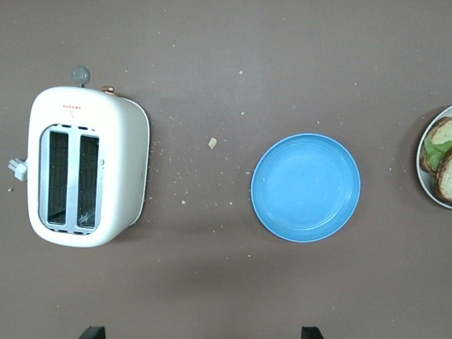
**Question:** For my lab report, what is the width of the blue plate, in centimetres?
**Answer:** 19.7cm

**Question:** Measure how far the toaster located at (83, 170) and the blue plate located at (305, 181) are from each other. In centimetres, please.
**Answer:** 37.9cm

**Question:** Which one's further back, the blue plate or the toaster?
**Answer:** The blue plate

